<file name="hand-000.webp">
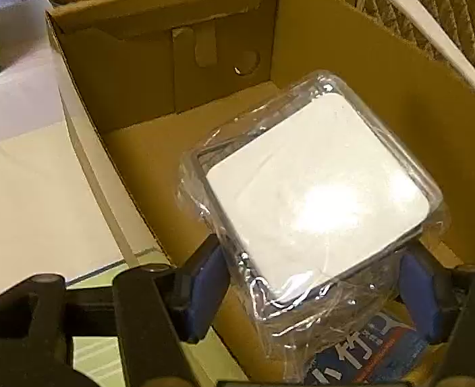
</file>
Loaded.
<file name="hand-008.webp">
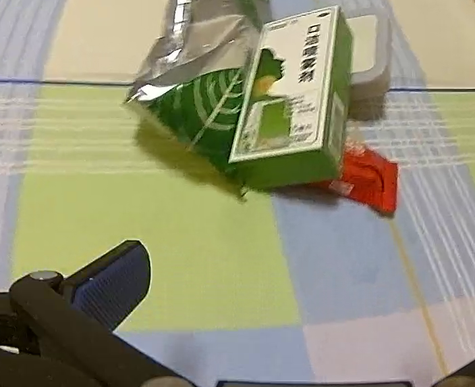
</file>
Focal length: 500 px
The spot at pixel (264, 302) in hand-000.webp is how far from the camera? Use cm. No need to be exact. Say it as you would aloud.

thirteen centimetres

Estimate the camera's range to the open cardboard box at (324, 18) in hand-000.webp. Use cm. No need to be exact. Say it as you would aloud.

thirty-eight centimetres

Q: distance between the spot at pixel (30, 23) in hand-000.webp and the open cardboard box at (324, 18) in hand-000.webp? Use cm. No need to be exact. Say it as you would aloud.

thirty-eight centimetres

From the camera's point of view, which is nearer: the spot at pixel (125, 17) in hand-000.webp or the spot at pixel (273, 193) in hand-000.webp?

the spot at pixel (273, 193) in hand-000.webp

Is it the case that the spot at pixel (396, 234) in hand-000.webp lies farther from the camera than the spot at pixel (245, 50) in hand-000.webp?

no

